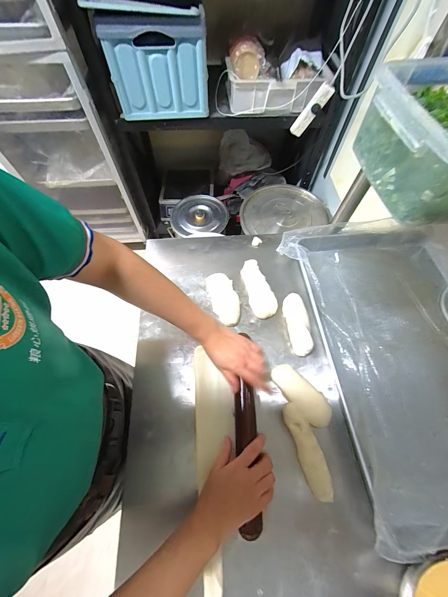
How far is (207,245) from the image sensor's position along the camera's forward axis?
64.9 cm

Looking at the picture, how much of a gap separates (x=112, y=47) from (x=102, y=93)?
18.0cm

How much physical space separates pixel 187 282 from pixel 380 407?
500 mm

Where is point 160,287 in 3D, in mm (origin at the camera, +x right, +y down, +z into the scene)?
(-104, -19, 381)

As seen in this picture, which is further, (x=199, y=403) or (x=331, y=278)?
(x=331, y=278)

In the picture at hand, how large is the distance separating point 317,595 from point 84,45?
1.60m

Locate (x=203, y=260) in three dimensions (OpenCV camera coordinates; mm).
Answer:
(-56, -102, 626)

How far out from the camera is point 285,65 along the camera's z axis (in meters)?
1.00

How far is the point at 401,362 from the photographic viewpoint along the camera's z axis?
1.687ft

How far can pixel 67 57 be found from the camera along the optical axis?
2.549ft

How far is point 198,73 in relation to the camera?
90.8 centimetres

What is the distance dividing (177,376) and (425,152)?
1.652 feet

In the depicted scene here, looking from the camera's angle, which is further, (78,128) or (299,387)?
(78,128)

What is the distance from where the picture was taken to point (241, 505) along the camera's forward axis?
0.34 metres

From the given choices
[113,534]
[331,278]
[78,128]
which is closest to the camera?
[331,278]

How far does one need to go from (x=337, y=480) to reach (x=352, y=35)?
1.18 m

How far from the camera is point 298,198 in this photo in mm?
1276

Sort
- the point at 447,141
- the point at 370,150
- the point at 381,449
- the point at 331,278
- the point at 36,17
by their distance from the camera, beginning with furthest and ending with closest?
the point at 36,17
the point at 331,278
the point at 381,449
the point at 370,150
the point at 447,141

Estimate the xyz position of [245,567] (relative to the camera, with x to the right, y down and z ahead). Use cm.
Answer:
(3.3, 42.5, 36.9)

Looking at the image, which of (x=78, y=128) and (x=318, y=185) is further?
(x=318, y=185)

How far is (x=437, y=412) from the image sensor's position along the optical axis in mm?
476

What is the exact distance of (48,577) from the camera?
3.205ft

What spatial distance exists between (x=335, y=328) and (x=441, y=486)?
31.4cm
